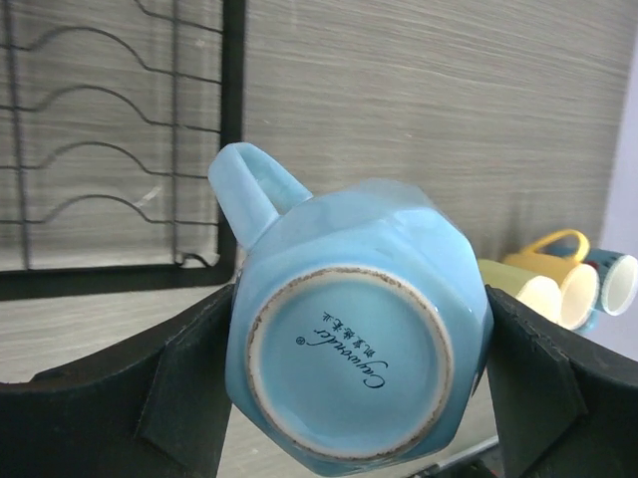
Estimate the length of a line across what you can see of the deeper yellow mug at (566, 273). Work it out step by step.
Physical size ~ 10.2 cm
Opposite edges: (536, 240), (593, 303)
Size in the image = sqrt((593 - 536)**2 + (303 - 240)**2) = 85 px
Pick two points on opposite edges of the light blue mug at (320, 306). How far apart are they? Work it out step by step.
Physical size ~ 6.3 cm
Opposite edges: (232, 314), (484, 293)
Size in the image = sqrt((484 - 232)**2 + (314 - 293)**2) = 253 px
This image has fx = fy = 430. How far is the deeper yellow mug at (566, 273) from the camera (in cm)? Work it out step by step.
Distance = focal length * physical size / size in the image = 430 * 10.2 / 85 = 51.6 cm
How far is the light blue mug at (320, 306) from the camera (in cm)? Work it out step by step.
Distance = focal length * physical size / size in the image = 430 * 6.3 / 253 = 10.7 cm
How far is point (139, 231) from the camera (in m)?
0.33
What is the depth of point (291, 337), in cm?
9.9
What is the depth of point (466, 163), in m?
0.51
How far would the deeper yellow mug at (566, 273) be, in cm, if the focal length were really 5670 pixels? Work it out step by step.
Distance = focal length * physical size / size in the image = 5670 * 10.2 / 85 = 680.4 cm
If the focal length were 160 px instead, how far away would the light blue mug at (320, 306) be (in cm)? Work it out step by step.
Distance = focal length * physical size / size in the image = 160 * 6.3 / 253 = 4.0 cm
